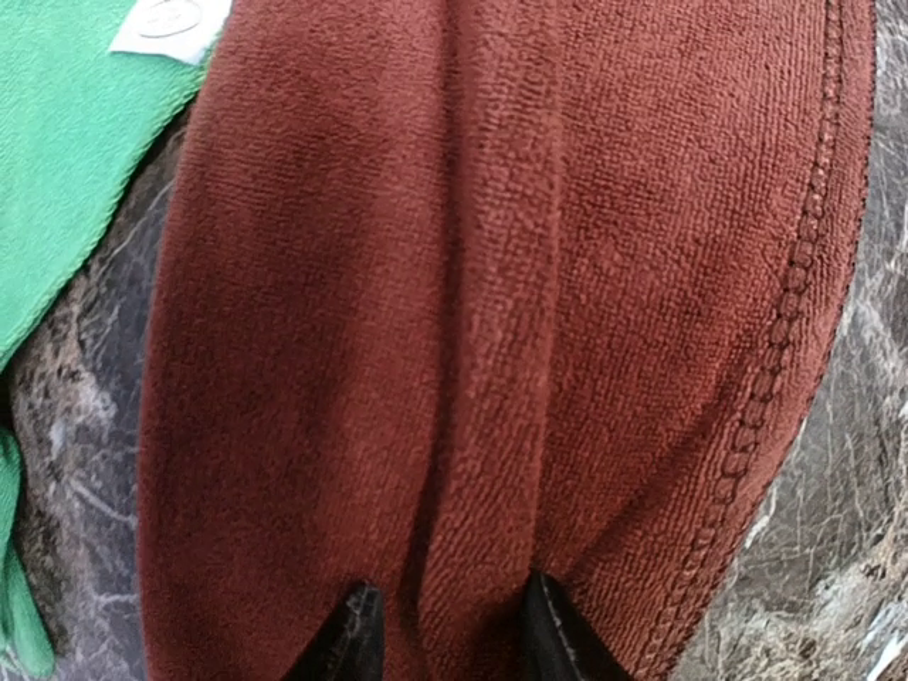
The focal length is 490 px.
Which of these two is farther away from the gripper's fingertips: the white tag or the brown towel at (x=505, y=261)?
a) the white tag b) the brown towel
a) the white tag
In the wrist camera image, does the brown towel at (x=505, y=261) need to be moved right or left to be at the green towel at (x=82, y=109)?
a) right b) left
b) left
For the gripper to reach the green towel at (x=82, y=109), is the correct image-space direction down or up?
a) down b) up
b) up
